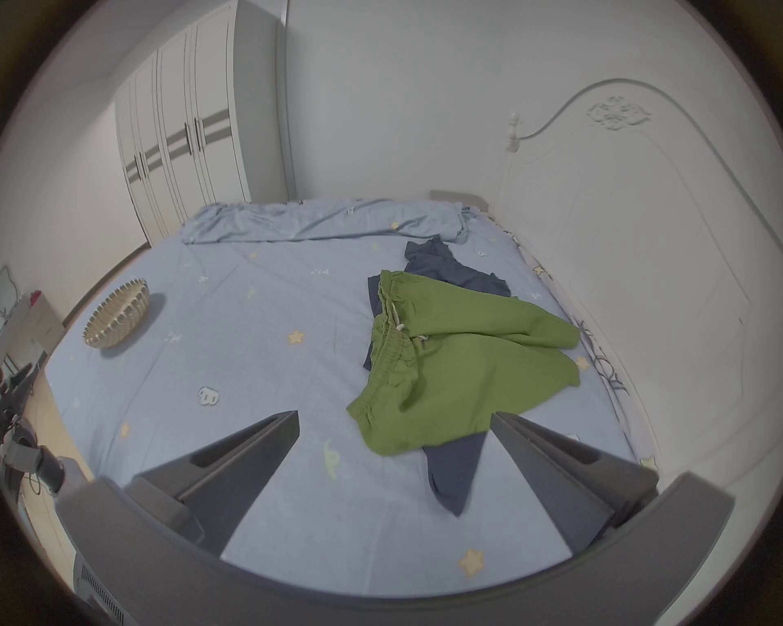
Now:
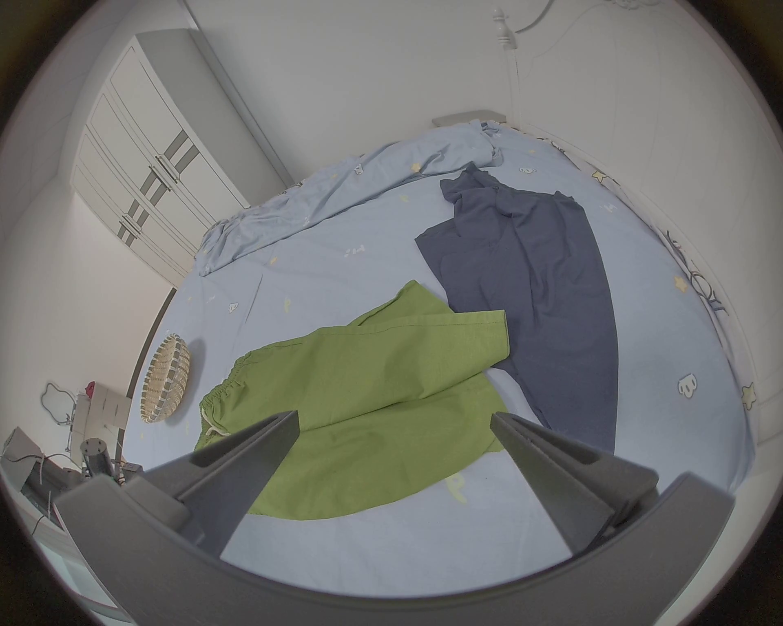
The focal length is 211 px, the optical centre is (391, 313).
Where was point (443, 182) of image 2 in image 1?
[409, 244]
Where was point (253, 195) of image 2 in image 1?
[257, 193]
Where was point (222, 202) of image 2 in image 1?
[229, 187]
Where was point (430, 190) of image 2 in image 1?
[397, 246]
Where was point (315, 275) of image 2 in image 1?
[282, 278]
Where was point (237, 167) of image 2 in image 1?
[255, 163]
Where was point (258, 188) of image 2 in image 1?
[264, 189]
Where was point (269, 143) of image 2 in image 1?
[291, 155]
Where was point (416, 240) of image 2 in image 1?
[369, 278]
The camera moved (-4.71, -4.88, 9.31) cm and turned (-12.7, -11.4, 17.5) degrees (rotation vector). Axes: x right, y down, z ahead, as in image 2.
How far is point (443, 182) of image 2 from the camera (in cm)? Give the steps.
In image 1: (409, 244)
Lens distortion: too large to triangulate
Estimated depth ≈ 51.0 cm
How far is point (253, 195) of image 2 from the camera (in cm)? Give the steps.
In image 1: (257, 193)
Lens distortion: too large to triangulate
Estimated depth ≈ 108.5 cm
